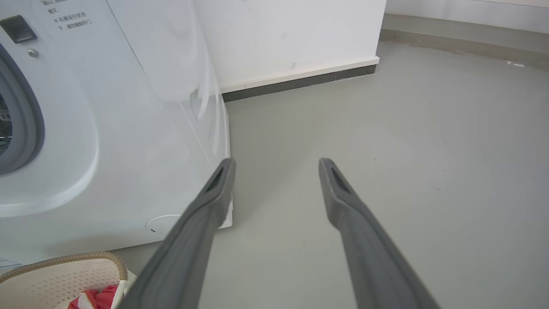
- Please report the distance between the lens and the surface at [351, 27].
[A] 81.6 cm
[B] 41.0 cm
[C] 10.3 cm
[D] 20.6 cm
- A
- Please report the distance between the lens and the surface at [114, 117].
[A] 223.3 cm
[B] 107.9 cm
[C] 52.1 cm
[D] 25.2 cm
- D
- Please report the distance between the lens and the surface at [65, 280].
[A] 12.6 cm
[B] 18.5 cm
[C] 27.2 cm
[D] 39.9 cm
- D
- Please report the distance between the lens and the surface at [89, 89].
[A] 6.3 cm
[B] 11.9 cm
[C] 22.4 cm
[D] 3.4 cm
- C
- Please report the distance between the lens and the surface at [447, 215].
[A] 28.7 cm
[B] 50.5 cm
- B
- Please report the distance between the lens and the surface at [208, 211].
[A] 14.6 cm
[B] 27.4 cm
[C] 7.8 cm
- C
